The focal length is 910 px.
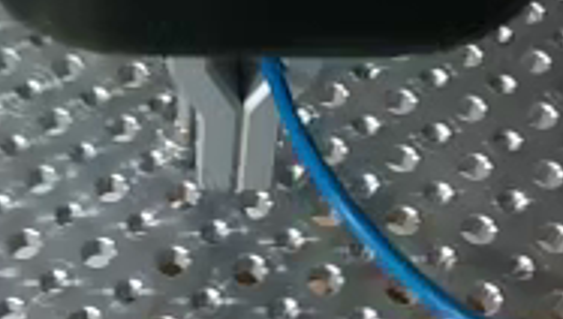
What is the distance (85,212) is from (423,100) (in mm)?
104

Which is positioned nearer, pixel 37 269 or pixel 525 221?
pixel 37 269

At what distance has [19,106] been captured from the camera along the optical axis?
261 millimetres

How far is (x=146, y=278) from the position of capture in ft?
0.782

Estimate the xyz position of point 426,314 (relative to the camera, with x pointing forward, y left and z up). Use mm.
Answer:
(242, -36, -39)

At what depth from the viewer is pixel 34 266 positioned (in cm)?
23.7

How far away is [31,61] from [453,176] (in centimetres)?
12.8

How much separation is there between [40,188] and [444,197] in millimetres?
113

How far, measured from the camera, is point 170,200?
254 millimetres

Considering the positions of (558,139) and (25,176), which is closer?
(25,176)

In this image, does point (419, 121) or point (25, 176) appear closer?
point (25, 176)

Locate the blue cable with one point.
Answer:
(426,302)

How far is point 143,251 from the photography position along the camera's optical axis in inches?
9.52

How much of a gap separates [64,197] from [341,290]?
79mm

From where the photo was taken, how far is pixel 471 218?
25.8cm

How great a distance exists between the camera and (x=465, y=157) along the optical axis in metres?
0.268

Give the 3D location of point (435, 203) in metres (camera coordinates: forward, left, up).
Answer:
(0.259, -0.042, -0.012)

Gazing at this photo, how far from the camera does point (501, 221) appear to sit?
25.8 cm
